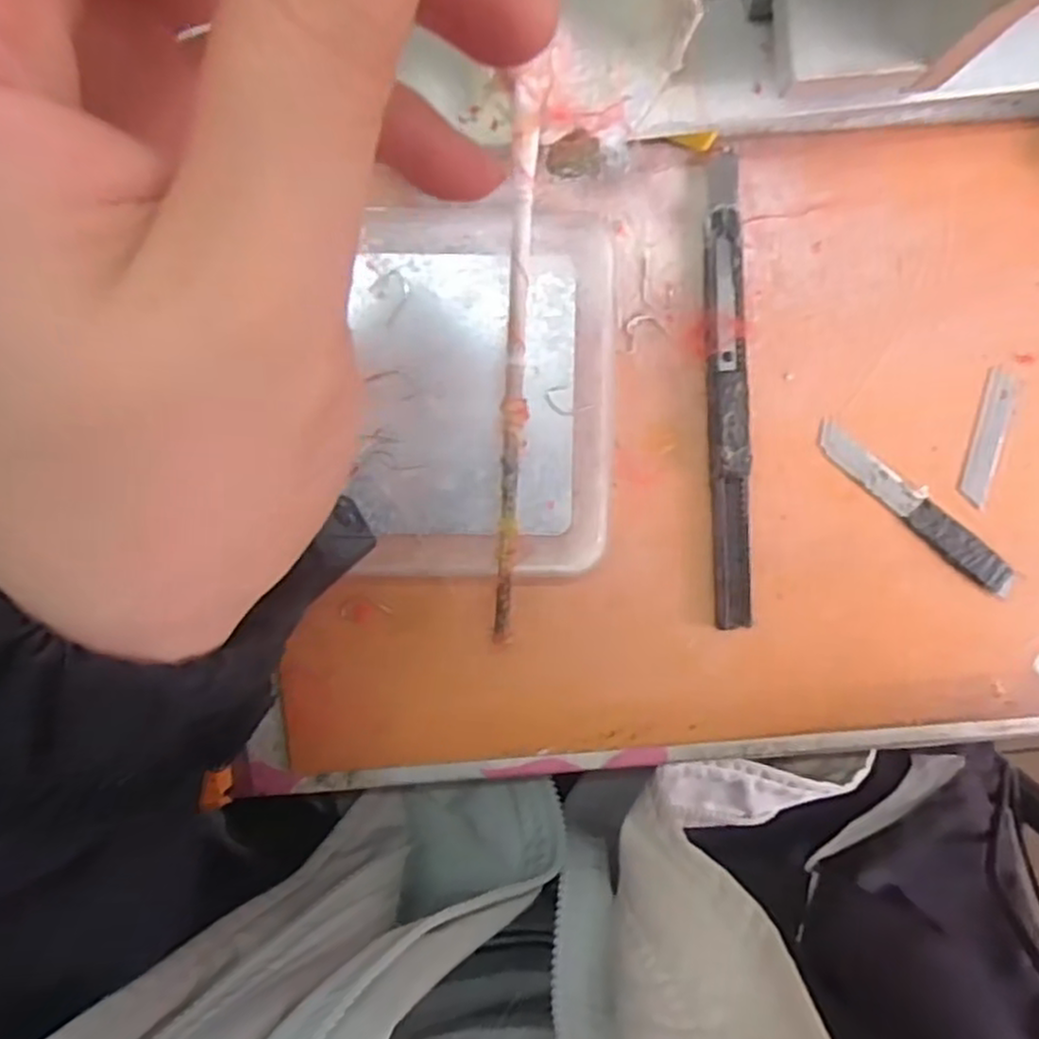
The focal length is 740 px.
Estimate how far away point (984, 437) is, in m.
0.231
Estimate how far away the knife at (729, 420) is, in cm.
22.7
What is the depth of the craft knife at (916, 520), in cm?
23.5
